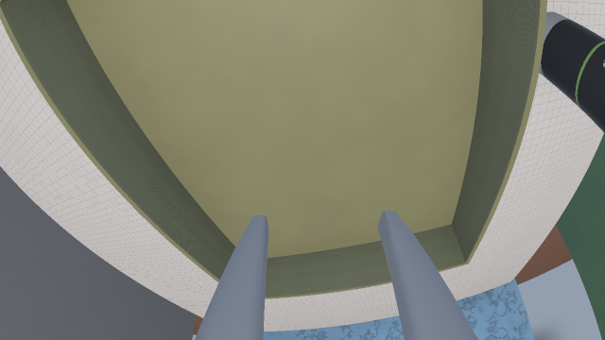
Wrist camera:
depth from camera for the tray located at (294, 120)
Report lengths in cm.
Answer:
Approximately 15.9 centimeters.
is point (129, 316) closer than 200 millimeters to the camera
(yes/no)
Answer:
no
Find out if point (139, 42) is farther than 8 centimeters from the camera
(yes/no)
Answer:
yes
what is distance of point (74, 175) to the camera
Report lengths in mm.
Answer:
About 193 millimeters.
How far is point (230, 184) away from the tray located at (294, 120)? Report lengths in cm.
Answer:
It comes to 7.4 centimeters.
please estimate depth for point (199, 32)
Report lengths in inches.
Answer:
Somewhere near 4.7 inches.
